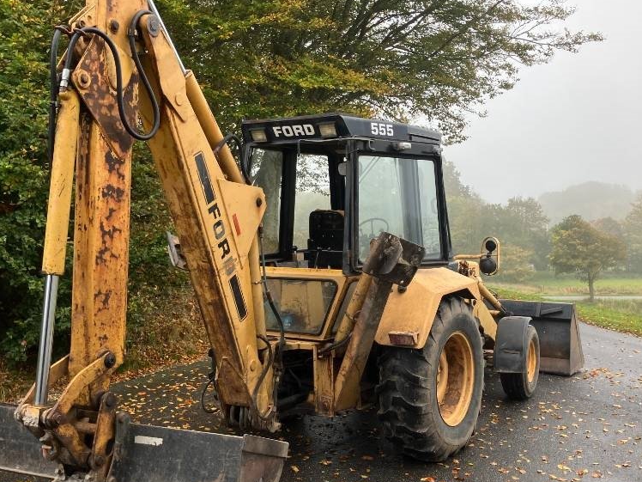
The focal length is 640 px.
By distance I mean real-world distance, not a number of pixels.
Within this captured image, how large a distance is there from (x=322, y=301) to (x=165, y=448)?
2016 millimetres

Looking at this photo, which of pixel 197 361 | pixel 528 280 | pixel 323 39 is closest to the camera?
pixel 197 361

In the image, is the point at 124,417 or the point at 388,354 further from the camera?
the point at 388,354

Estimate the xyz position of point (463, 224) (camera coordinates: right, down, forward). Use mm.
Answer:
(13575, -1539, 60450)

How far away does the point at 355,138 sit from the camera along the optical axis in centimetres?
489

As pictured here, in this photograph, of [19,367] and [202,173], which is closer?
[202,173]

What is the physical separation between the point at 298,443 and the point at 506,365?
2465 millimetres

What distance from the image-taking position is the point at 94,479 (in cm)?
314

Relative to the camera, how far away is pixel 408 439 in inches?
184

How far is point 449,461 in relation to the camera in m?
5.04

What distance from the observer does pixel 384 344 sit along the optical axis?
4668 millimetres

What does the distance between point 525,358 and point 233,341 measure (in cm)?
383

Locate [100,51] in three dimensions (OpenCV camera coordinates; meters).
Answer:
(-1.04, -0.90, 3.09)

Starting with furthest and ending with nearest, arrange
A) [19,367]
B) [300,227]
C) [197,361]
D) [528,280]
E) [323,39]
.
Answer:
1. [528,280]
2. [323,39]
3. [197,361]
4. [19,367]
5. [300,227]

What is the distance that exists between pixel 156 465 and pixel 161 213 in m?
6.01

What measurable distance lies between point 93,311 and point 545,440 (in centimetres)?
423

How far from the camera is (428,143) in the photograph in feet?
18.5

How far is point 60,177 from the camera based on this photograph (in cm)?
295

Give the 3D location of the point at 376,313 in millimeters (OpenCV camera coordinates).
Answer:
(398, 517, 4571)

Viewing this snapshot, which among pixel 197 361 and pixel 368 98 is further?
pixel 368 98

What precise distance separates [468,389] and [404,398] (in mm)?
1063

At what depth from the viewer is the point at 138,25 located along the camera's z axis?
329 cm

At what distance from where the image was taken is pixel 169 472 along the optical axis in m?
3.19
